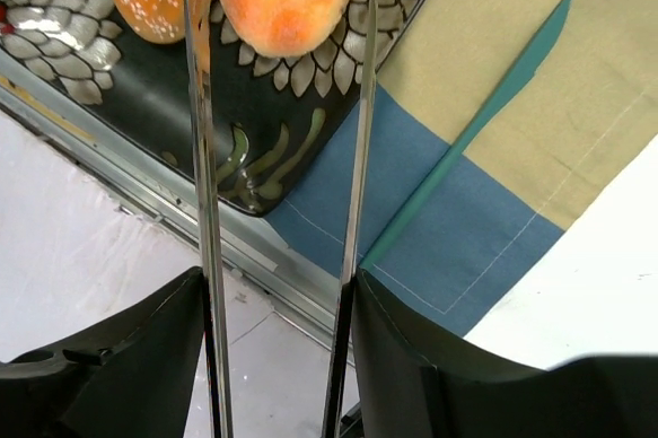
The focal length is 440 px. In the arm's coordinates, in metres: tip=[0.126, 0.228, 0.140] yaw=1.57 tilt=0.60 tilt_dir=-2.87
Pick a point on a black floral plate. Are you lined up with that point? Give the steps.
Black floral plate: at (56, 22)
Going straight down, the gripper lands at: (323, 193)
Gap right in the picture ≈ -0.152 m
Gap up in the picture ≈ 0.096 m
Picture right, in the arm's axes = (cos(yaw), sin(yaw)) = (cos(1.57), sin(1.57)) = (0.001, 1.000)
Picture up, in the arm's axes = (-sin(yaw), cos(yaw)) = (-1.000, 0.001)
Move = gap right × picture right + gap up × picture up = -0.152 × (0.001, 1.000) + 0.096 × (-1.000, 0.001) = (-0.096, -0.152) m
New position = tip + move = (0.126, 0.228) + (-0.096, -0.152) = (0.030, 0.076) m
Distance to move = √((-0.096)² + (-0.152)²) = 0.180 m
Lined up (within 0.02 m)? 0.180 ≥ 0.02, so no
